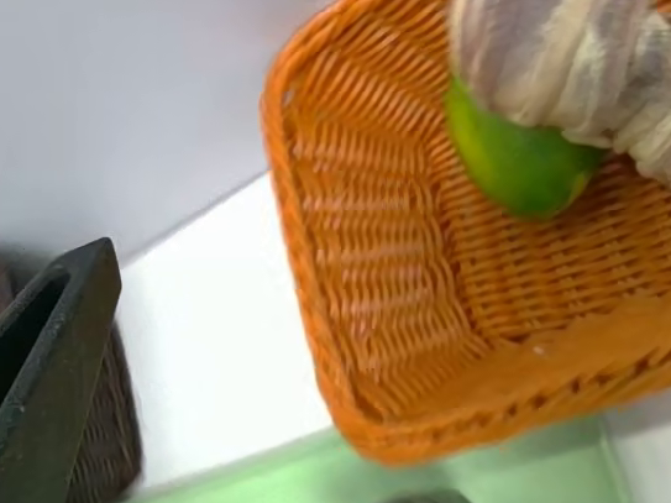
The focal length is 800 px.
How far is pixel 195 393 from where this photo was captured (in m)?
0.51

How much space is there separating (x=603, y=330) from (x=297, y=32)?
7.47 inches

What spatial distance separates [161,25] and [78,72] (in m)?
0.05

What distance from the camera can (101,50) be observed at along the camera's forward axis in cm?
36.3

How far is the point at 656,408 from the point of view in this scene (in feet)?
1.09

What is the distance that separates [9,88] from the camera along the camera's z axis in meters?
0.38

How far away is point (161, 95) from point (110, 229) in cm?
15.1

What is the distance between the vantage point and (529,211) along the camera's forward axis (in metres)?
0.33

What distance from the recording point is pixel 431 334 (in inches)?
14.44

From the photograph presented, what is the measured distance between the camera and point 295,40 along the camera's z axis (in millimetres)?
373

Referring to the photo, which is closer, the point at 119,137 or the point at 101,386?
the point at 119,137

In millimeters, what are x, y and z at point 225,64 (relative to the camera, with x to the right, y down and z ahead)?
(-53, -89, 392)

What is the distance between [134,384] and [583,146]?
365 mm

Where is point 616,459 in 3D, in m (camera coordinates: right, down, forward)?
(0.121, 0.090, 0.338)

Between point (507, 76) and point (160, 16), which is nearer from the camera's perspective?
point (507, 76)

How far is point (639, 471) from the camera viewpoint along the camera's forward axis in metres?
0.33

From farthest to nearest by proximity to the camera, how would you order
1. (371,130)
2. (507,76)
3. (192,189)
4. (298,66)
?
(192,189) > (371,130) > (298,66) > (507,76)

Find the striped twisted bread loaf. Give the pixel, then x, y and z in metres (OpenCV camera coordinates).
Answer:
(662, 89), at (0.107, -0.053, 0.263)
